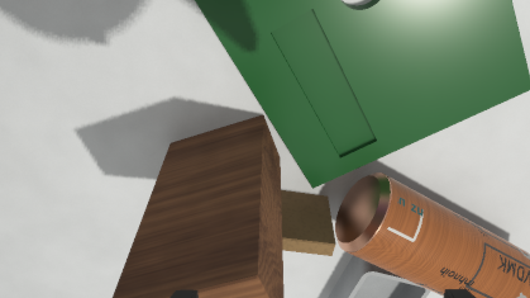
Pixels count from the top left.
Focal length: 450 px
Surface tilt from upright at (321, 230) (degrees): 0
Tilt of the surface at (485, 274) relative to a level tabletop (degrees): 27
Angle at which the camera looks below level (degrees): 60
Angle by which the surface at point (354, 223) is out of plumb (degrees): 0
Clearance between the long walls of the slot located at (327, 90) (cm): 2.4
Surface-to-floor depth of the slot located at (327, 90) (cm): 0.3
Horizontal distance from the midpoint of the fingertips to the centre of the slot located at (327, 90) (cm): 2.0
